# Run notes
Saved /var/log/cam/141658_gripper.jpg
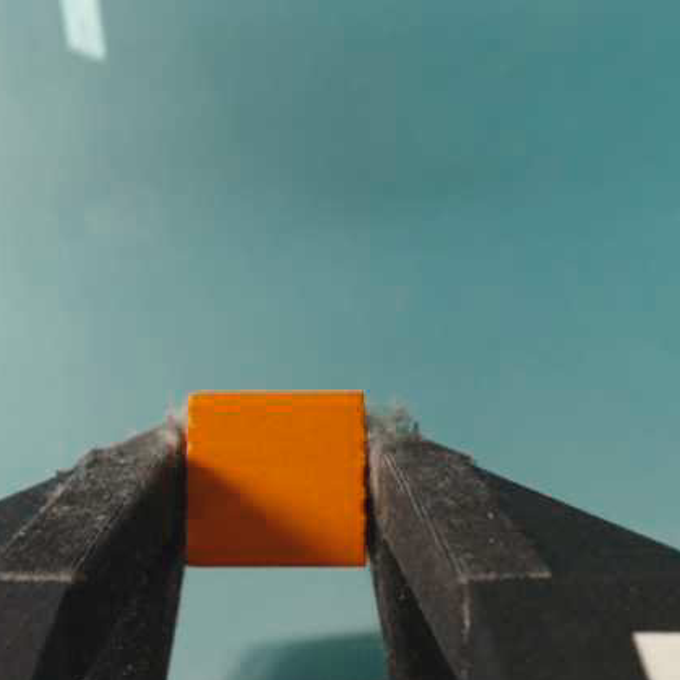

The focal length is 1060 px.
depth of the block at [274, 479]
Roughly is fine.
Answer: Around 137 millimetres
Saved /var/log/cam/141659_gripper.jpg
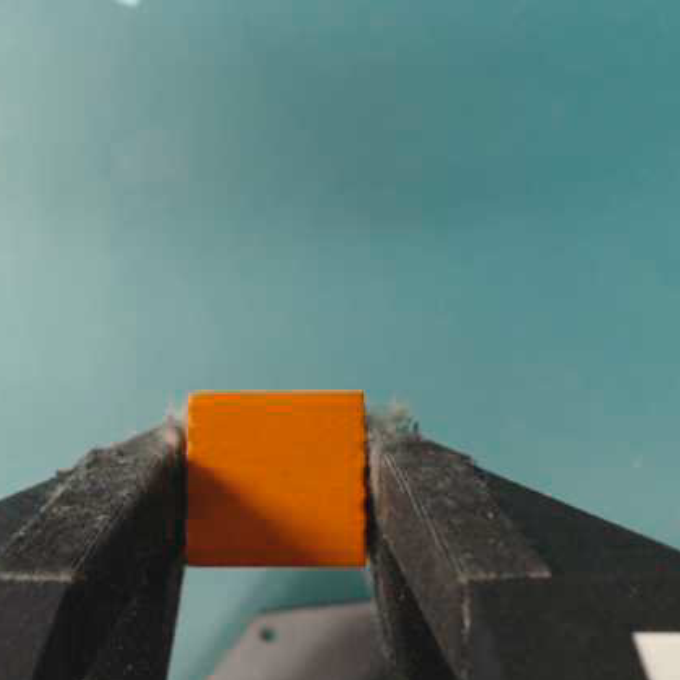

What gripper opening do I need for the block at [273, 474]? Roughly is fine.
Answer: Around 24 millimetres
